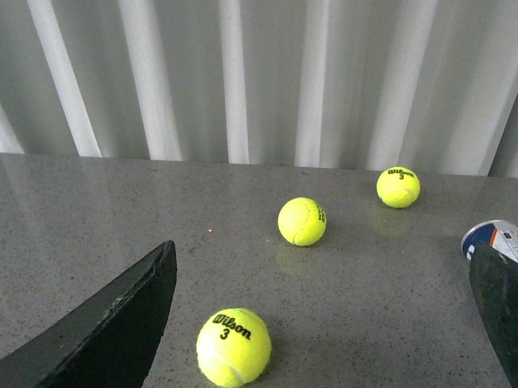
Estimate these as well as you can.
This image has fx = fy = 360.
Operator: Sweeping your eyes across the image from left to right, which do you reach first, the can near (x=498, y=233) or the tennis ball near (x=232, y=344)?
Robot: the tennis ball
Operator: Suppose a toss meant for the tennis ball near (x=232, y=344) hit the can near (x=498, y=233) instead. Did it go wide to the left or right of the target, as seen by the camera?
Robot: right
